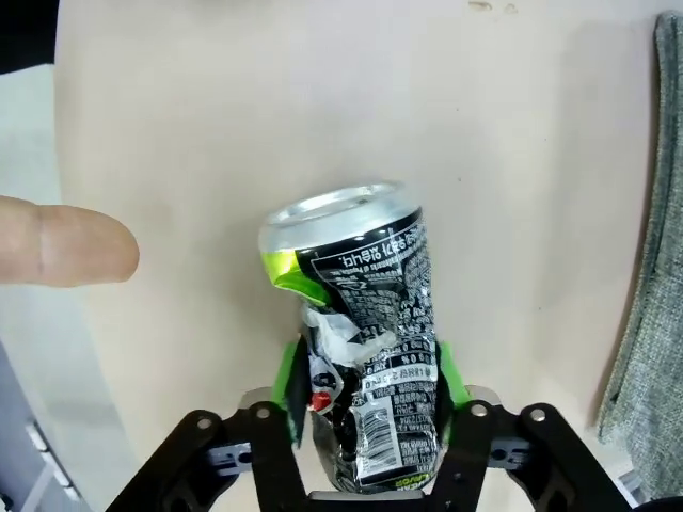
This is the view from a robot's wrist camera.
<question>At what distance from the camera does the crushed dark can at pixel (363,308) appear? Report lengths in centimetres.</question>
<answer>Its depth is about 11.2 centimeters.</answer>
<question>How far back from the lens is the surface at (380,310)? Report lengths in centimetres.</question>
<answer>11.3 centimeters from the camera.</answer>
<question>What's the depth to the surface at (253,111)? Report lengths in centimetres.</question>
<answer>Looks like 12.4 centimeters.</answer>
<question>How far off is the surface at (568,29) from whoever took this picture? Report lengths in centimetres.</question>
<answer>The surface at (568,29) sits about 12.3 centimeters away.</answer>
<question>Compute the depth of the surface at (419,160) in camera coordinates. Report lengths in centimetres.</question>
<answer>The camera is 13.7 centimeters from the surface at (419,160).</answer>
